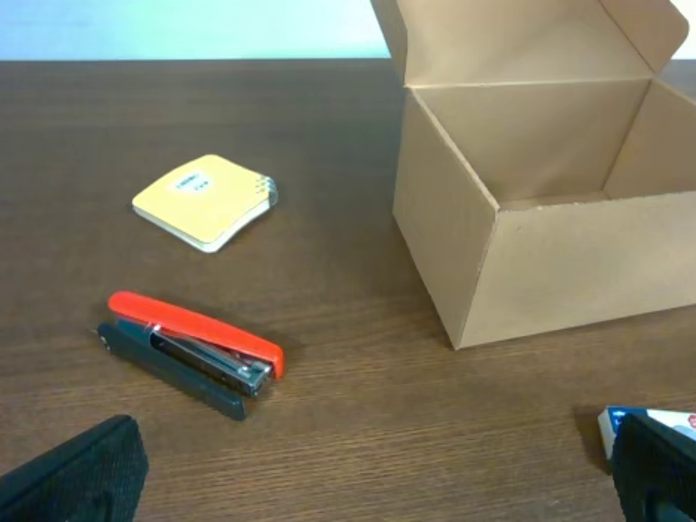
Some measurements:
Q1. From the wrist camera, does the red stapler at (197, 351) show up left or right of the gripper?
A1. left

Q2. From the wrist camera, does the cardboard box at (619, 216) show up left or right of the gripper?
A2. right

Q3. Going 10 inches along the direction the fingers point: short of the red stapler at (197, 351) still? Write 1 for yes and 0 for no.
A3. 0

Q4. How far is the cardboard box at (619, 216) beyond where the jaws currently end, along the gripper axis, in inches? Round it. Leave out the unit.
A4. 6

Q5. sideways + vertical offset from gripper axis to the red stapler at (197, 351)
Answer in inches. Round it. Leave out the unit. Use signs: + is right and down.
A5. (-4, 3)

